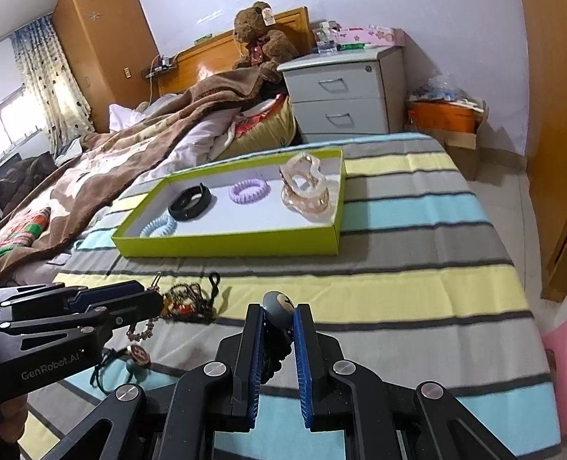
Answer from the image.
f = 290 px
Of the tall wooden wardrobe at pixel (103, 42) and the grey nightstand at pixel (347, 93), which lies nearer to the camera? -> Should be the grey nightstand.
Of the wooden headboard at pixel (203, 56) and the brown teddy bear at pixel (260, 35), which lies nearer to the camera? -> Should be the brown teddy bear.
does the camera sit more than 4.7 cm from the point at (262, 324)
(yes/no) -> yes
